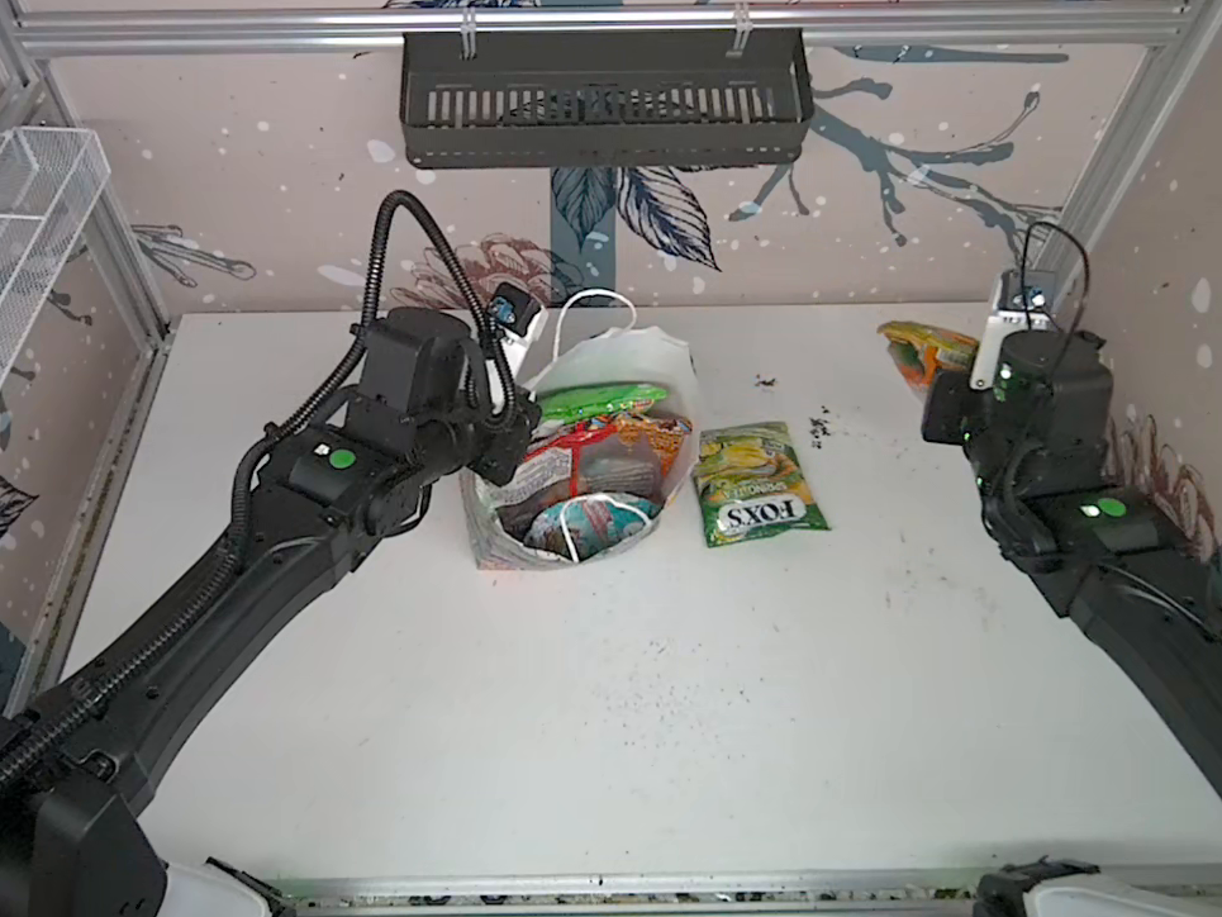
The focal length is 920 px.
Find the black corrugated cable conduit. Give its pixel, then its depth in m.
(356, 342), 0.600 m
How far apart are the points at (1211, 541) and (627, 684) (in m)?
0.610
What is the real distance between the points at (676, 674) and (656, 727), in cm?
5.9
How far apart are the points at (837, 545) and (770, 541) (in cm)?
8.0
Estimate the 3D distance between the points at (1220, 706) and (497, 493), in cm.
56.8
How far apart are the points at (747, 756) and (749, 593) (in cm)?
17.4
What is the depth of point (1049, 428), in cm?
57.8
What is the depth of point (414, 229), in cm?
63.8
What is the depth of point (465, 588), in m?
0.990
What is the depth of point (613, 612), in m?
0.959
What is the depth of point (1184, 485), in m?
0.969
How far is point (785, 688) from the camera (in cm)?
91.2
